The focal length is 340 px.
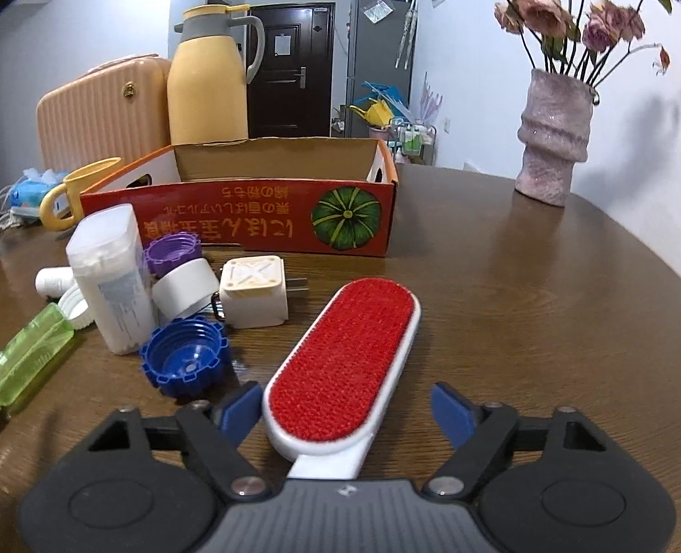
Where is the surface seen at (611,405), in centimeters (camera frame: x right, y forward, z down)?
(18.3, 15.9, 8.2)

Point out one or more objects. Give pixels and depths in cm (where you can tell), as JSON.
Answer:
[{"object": "white plug adapter", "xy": [255, 294], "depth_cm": 20.3}, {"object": "blue cap", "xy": [183, 361], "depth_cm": 18.2}, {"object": "purple cap", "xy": [172, 251]}, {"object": "lint brush", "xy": [344, 366], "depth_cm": 14.7}, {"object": "red cardboard box", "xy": [267, 217], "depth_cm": 28.0}]

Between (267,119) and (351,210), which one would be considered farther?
(267,119)

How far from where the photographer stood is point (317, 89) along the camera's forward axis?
4002mm

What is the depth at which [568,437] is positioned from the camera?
0.067 meters

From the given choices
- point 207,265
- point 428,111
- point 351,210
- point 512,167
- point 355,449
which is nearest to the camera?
point 355,449

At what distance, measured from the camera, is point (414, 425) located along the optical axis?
0.158 metres

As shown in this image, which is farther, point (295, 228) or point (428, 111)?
point (428, 111)

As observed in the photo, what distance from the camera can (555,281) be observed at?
28.6 centimetres

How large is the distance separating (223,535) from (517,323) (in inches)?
9.67

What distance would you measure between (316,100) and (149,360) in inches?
181.30

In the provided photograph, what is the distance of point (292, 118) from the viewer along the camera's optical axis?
166.21 inches

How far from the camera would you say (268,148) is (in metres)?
0.460

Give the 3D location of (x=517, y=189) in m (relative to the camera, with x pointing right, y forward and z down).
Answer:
(0.323, 0.546, -0.167)

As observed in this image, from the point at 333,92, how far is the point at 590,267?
4440mm

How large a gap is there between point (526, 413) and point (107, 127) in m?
0.677

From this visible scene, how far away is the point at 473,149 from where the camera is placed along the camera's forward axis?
1348 millimetres

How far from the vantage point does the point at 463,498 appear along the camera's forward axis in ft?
0.164
